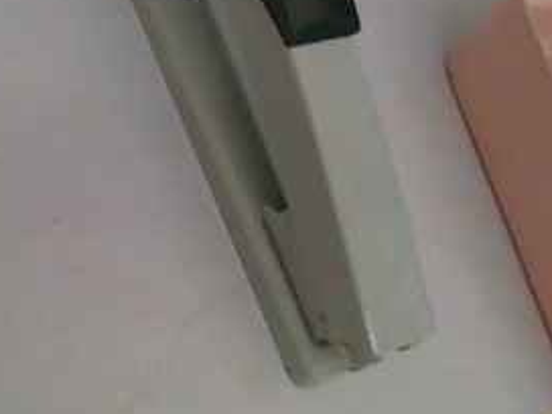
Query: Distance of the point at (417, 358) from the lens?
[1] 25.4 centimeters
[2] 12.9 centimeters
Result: [1]
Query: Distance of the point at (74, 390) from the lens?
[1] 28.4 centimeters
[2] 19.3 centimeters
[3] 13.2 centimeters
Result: [2]
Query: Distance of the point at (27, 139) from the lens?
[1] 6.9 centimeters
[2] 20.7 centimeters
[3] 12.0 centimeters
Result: [2]
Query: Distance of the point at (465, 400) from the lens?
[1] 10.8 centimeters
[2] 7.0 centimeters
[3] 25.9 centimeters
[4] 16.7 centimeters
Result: [3]
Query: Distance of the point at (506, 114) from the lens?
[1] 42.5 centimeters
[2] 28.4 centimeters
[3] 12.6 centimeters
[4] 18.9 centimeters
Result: [2]
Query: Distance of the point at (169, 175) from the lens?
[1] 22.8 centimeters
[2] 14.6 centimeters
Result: [1]
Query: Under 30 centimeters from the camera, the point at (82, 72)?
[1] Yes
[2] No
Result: [1]
